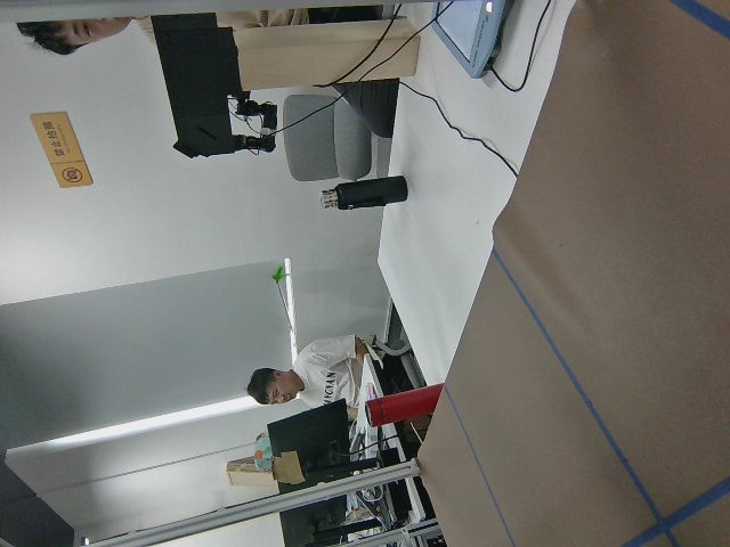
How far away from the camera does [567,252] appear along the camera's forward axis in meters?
0.60

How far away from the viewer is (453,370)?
101.3 cm

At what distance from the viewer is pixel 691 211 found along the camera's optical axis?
1.424ft

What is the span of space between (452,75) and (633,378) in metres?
0.71

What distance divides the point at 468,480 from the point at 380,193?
0.72 meters

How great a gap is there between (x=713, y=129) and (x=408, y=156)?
973mm

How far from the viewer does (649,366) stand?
1.673ft

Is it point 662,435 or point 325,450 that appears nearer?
point 662,435

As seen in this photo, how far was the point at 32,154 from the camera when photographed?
2445mm

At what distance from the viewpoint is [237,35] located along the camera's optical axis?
1.09 metres

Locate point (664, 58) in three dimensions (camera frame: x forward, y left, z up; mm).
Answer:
(433, -245, 176)

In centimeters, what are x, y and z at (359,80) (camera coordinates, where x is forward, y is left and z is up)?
(119.1, 1.5, 43.3)

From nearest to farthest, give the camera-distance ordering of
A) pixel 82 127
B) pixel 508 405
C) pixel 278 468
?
pixel 508 405 < pixel 278 468 < pixel 82 127

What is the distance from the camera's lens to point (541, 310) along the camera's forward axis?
2.225ft

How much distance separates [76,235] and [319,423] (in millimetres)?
1734

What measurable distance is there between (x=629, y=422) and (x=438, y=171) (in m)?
0.75

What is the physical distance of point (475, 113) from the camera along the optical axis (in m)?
0.97

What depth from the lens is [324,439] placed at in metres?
2.13

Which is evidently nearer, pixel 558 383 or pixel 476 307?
pixel 558 383

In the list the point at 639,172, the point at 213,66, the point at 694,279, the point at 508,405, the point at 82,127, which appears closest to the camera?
the point at 694,279

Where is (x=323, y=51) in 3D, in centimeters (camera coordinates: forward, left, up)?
(111.8, 9.1, 46.7)

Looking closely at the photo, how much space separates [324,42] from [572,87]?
0.70 m

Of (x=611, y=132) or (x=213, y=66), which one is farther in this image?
(x=213, y=66)
